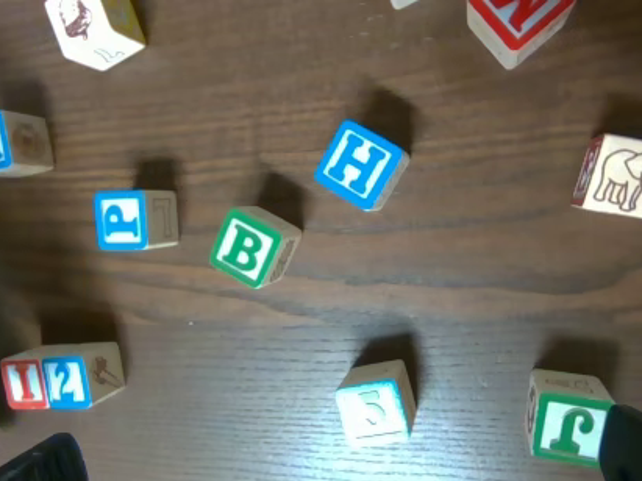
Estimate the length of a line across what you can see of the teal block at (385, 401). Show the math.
True size ≈ 3.6 cm
Edge pixels: (340, 413), (413, 395)
Size in the image = sqrt((413 - 340)^2 + (413 - 395)^2) = 75 px
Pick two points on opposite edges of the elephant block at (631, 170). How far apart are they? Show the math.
True size ≈ 2.9 cm
Edge pixels: (623, 215), (637, 139)
Size in the image = sqrt((637 - 623)^2 + (215 - 139)^2) = 77 px
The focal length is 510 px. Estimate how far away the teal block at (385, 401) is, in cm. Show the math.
Distance = focal length * true size / size in the image = 510 * 3.6 / 75 = 24.5 cm
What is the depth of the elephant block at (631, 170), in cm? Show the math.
Distance = focal length * true size / size in the image = 510 * 2.9 / 77 = 19.2 cm
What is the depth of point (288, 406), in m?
0.28
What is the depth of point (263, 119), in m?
0.26
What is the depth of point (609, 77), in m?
0.22
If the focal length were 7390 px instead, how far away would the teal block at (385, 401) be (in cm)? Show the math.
Distance = focal length * true size / size in the image = 7390 * 3.6 / 75 = 354.7 cm
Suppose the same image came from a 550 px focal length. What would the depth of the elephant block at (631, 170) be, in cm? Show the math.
Distance = focal length * true size / size in the image = 550 * 2.9 / 77 = 20.7 cm
